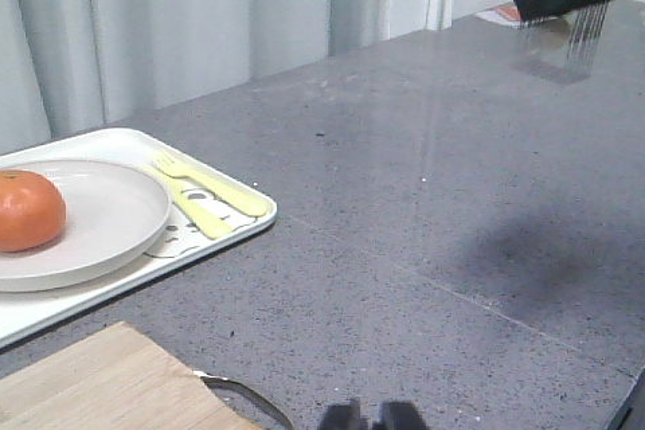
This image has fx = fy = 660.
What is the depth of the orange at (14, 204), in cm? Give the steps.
Physical span ≈ 6.4 cm
Opposite edges: (14, 169), (14, 250)
Apparent span = 250 - 169 = 81 px
Depth = focal length * physical span / apparent span = 660 * 6.4 / 81 = 52.1 cm
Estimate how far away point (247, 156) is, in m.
0.724
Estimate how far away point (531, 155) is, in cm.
76.7
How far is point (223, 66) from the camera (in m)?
0.889
